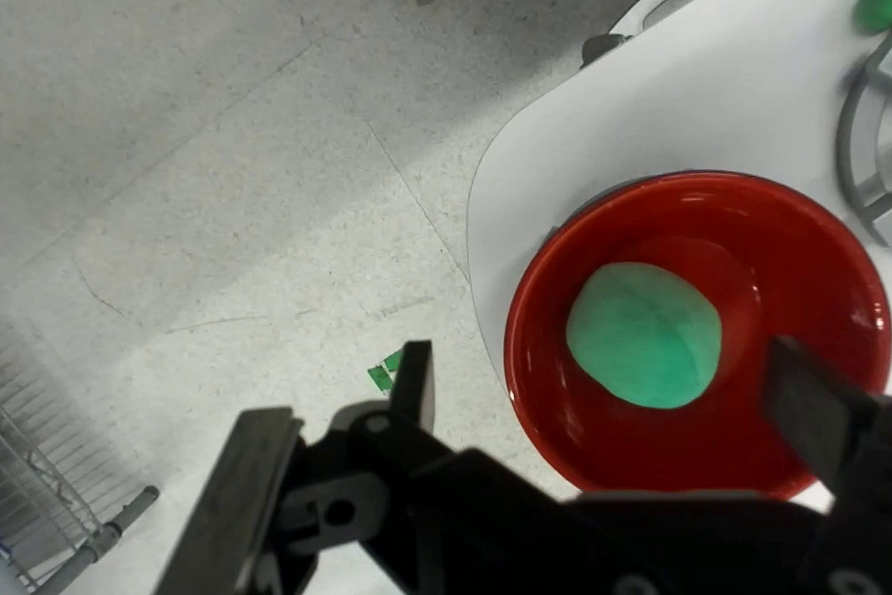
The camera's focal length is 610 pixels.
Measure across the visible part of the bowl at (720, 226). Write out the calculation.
Real size ~ 15.0 cm
Opposite edges: (506, 324), (891, 341)
Size in the image = sqrt((891 - 506)**2 + (341 - 324)**2) = 385 px
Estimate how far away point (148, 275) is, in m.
0.859
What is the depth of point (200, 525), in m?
0.089
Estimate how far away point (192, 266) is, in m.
0.848
